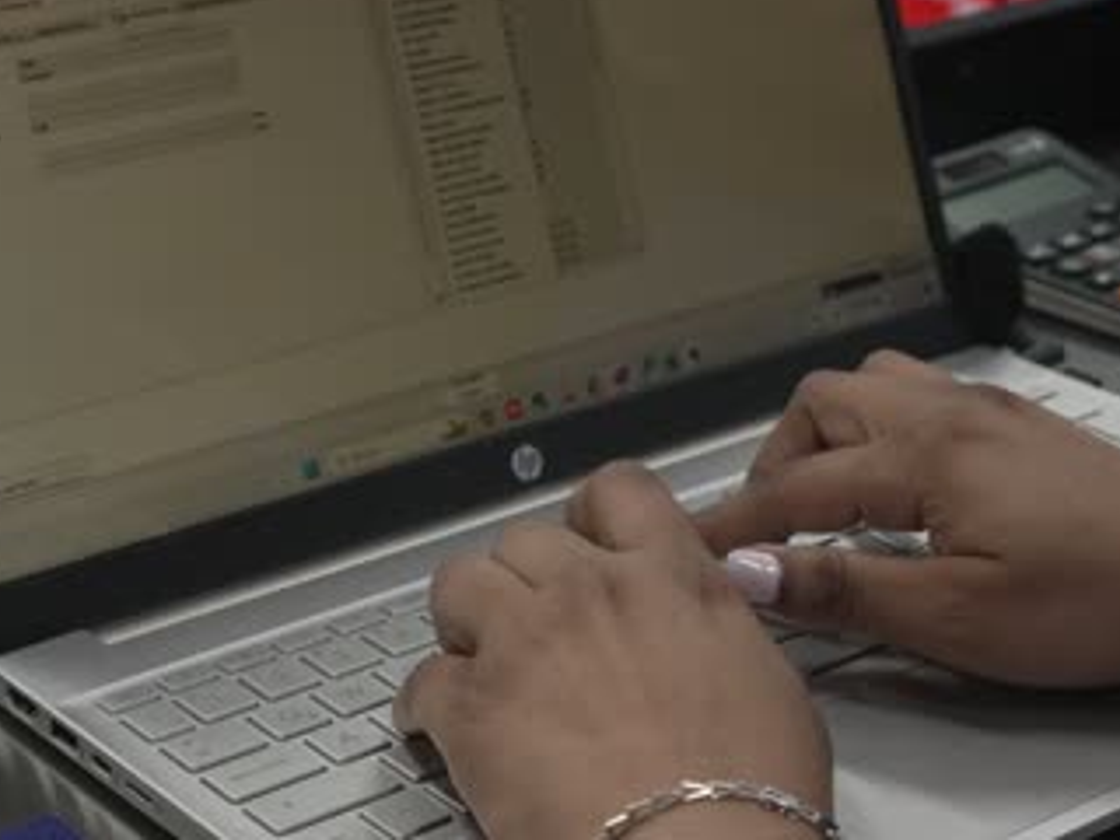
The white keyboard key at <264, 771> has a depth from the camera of 1.17 meters.
